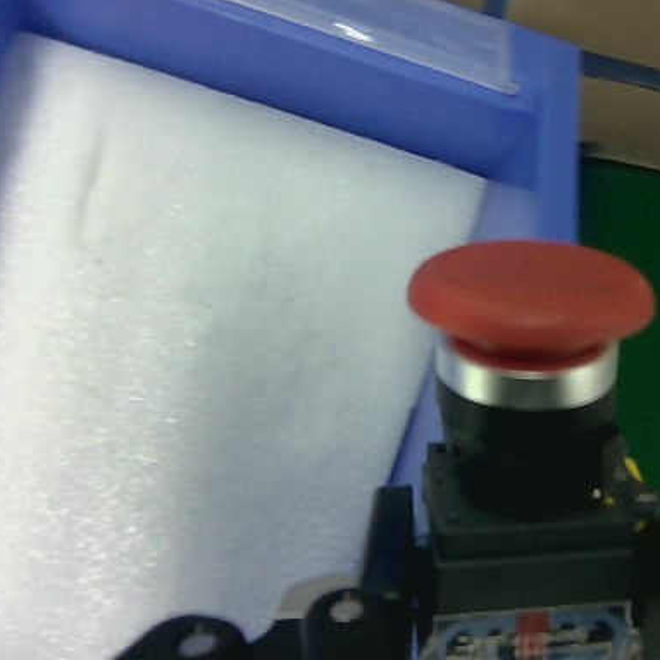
Q1. At what distance from the camera does the red button appear? Report lengths in mm. Format: JSON
A1. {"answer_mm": 118}

Q2. I'm curious how long the red button is. Report lengths in mm. Format: JSON
A2. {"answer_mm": 39}

Q3. Not the pixel distance, the real one: how far is the red button at (x=543, y=302) from the foam at (x=173, y=362)? Report lengths in mm. Format: JSON
A3. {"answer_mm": 191}

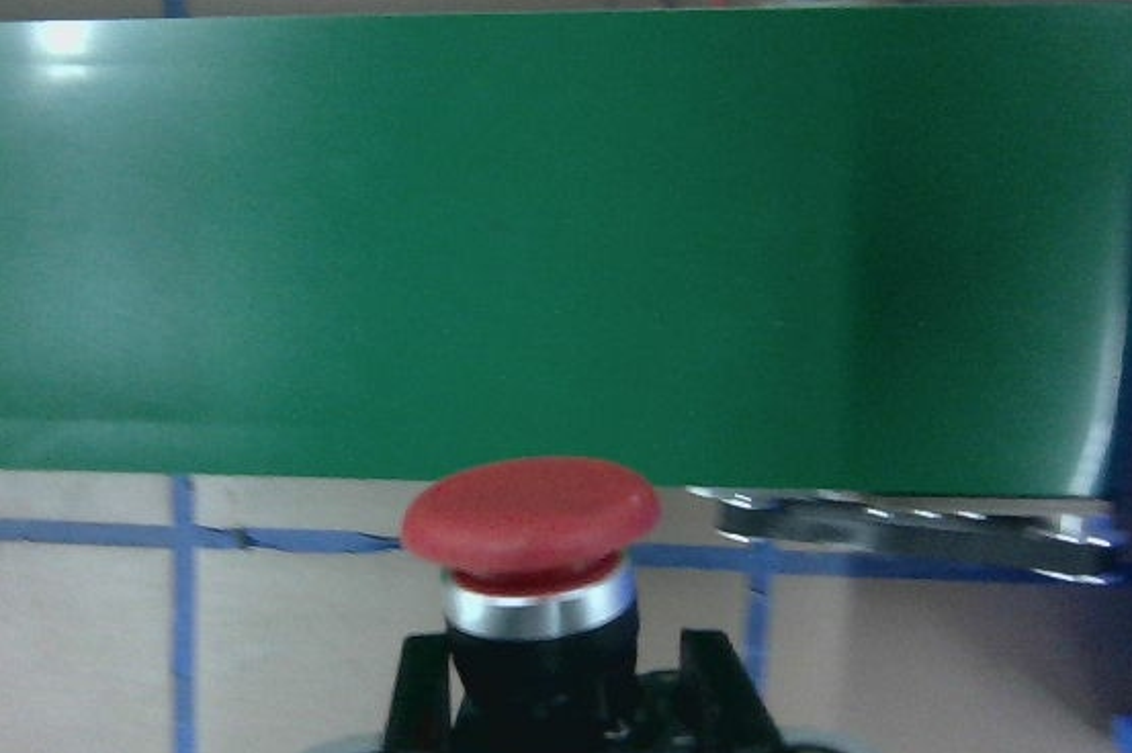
Q4. At what distance from the camera does the red button appear? Report lengths in mm. Format: JSON
A4. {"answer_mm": 147}

